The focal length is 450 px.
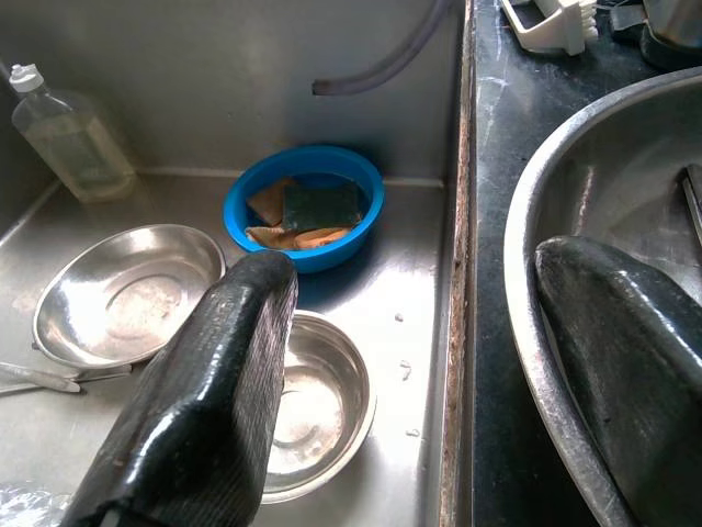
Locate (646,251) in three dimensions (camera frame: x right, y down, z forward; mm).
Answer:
(86, -4, 127)

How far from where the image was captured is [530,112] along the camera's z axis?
0.580ft

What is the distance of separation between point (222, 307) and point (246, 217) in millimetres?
391

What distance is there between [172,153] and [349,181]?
0.745ft

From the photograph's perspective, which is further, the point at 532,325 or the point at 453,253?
the point at 453,253

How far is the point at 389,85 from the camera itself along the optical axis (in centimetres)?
40.6

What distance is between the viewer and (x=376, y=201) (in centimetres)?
40.8

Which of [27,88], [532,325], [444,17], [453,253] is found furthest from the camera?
[27,88]

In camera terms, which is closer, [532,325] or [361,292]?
[532,325]

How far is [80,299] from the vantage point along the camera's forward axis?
0.43m

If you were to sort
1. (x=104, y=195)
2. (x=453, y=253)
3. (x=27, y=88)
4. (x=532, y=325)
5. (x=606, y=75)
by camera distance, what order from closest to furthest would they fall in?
(x=532, y=325)
(x=453, y=253)
(x=606, y=75)
(x=27, y=88)
(x=104, y=195)

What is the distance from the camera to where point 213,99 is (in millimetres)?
459

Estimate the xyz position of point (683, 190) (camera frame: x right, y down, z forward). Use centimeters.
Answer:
(10.0, -2.2, 13.1)

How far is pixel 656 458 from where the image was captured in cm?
6.2

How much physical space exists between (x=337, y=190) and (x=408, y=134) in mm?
92

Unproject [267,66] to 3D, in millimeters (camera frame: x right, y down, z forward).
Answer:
(-81, -190, 419)

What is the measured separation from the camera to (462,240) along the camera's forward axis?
0.14 metres

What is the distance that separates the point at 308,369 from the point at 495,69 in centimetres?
26.2

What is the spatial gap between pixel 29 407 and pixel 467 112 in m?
0.43

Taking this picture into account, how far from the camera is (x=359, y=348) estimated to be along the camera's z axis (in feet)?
1.08

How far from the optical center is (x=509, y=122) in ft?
0.57

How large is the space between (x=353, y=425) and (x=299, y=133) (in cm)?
30.3

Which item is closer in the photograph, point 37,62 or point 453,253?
point 453,253
